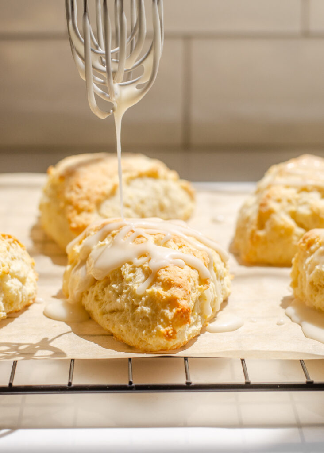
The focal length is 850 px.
Query: So how far away from us is the scone seen at (x=147, y=281) in this picture? Answer in a sentence.
Result: The scone seen at (x=147, y=281) is at a depth of 38.0 centimetres.
Query: What is the distance between the scone seen at (x=147, y=281) and the white glaze seen at (x=138, y=253), measured point to point? Answer in a sentence.
Result: The actual distance between the scone seen at (x=147, y=281) and the white glaze seen at (x=138, y=253) is close to 1.7 centimetres.
Query: distance the surface at (x=112, y=178) and the drip of icing falling seen at (x=119, y=156)
Answer in a sentence.
Result: Measured in 3D, the distance from the surface at (x=112, y=178) to the drip of icing falling seen at (x=119, y=156) is 10.4 centimetres.
Query: Could you figure out which of the surface at (x=144, y=327) and the surface at (x=112, y=178) is farther away? Answer in a sentence.
Result: Out of the surface at (x=144, y=327) and the surface at (x=112, y=178), the one further from the camera is the surface at (x=112, y=178).
Query: How much is the distance from the surface at (x=100, y=164) to the surface at (x=133, y=366)? Answer in a sentence.
Result: The distance separating the surface at (x=100, y=164) and the surface at (x=133, y=366) is roughly 16.9 centimetres.
